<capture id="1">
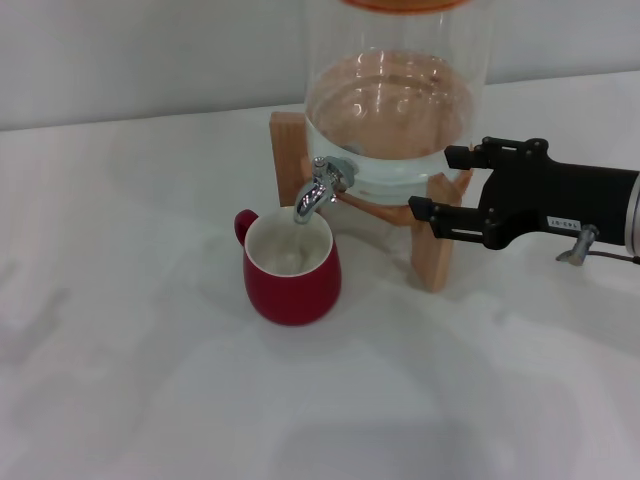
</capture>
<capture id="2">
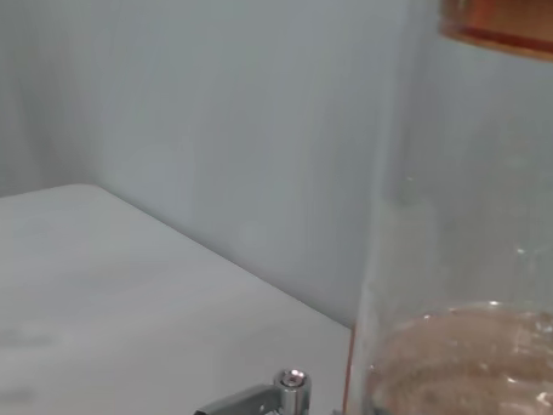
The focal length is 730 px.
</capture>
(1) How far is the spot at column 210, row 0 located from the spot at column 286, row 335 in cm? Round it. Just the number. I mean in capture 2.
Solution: 30
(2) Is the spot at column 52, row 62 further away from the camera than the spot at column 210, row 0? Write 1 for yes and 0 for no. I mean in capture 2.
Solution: 1
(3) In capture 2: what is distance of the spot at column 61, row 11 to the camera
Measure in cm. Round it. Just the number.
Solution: 85
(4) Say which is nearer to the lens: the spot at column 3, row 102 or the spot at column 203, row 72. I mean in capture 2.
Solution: spot at column 203, row 72
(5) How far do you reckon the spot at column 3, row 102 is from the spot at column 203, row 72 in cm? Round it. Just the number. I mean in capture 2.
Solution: 46
